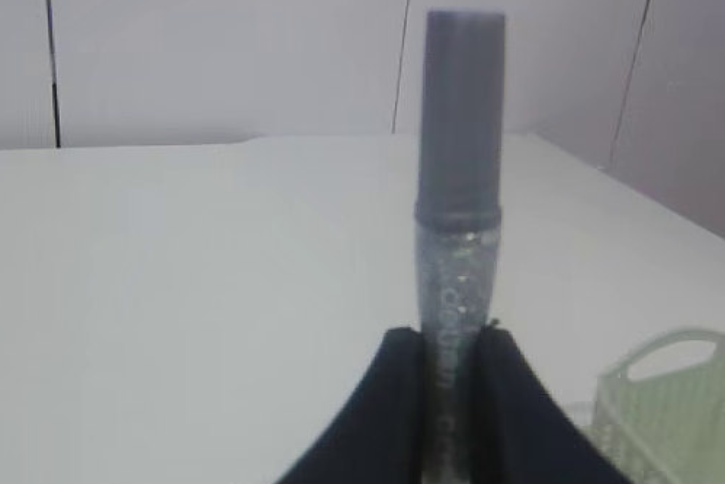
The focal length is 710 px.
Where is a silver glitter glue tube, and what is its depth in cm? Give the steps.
Location: (458, 215)
Edges: (418, 286), (491, 288)
Apparent size = √((491 − 418)² + (288 − 286)²) = 73 px
Actual size ≈ 1.2 cm
Distance from the camera = focal length × actual size ÷ apparent size = 710 × 1.2 ÷ 73 = 11.7 cm
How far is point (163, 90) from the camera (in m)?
0.825
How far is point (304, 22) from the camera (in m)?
0.863
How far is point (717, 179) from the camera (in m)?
1.270
